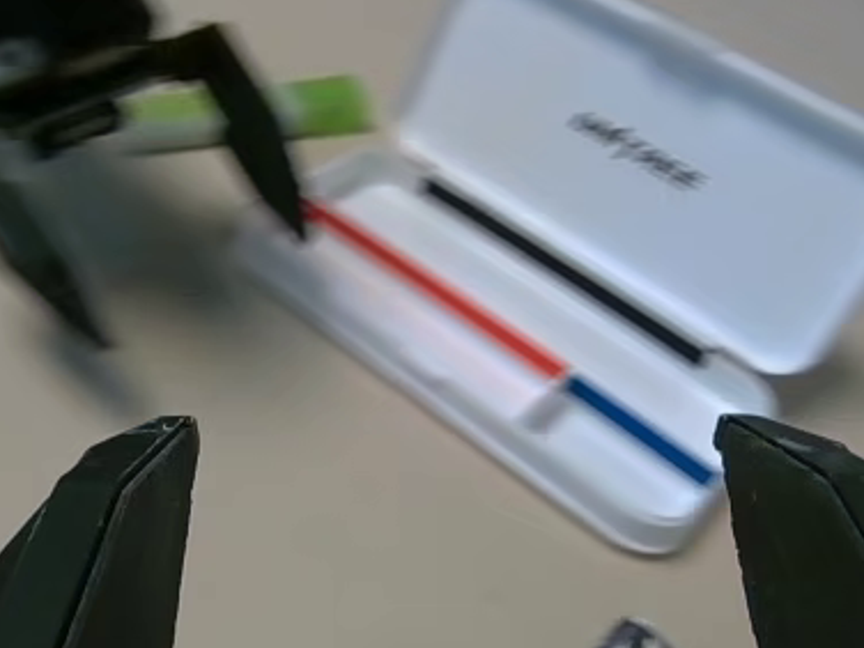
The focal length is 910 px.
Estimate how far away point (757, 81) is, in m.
0.297
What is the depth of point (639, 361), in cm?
33.4
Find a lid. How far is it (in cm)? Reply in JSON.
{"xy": [729, 201], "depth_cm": 31.3}
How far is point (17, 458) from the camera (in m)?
0.267
